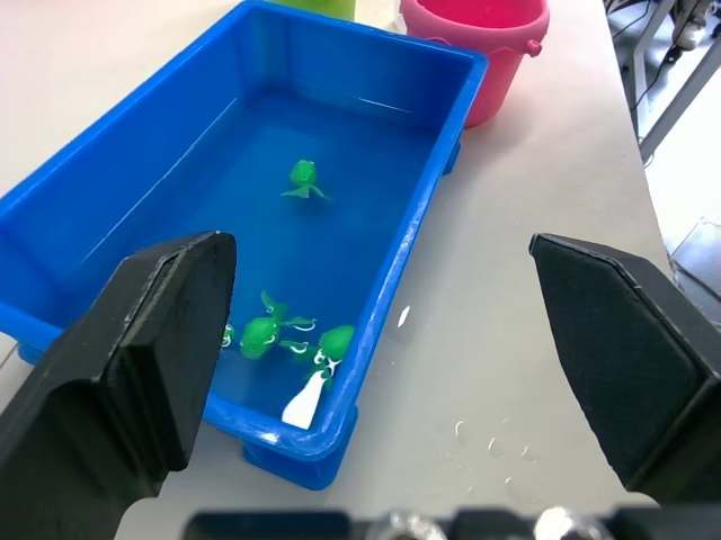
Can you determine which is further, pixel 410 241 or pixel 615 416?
pixel 410 241

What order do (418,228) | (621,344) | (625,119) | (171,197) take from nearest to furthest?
(621,344)
(418,228)
(171,197)
(625,119)

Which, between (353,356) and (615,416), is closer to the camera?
(615,416)

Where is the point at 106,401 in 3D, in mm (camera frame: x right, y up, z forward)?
(-31, -16, 53)

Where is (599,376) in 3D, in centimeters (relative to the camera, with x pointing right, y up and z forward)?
(4.1, -1.8, 7.4)

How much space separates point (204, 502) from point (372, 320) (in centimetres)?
7.5

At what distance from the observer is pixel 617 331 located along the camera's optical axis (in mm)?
69

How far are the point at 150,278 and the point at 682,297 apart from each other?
3.16 inches

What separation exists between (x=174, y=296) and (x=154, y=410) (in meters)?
0.016

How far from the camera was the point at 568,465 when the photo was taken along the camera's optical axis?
0.526 feet

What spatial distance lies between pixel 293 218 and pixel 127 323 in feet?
0.672

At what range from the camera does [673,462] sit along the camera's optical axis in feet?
0.202

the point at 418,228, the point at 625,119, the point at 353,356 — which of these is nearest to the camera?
the point at 353,356

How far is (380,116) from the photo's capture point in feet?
1.067

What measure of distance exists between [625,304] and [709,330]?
0.035ft

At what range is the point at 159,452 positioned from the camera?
6.5 cm

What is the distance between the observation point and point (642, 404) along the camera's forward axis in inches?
2.53

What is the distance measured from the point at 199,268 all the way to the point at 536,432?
0.517 ft

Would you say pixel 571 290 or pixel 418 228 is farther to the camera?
pixel 418 228

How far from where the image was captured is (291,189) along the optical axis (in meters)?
0.278

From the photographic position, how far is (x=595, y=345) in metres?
0.075

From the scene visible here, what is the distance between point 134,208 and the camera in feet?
0.795

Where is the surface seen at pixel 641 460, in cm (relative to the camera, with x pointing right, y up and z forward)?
(4.2, -2.9, 6.5)
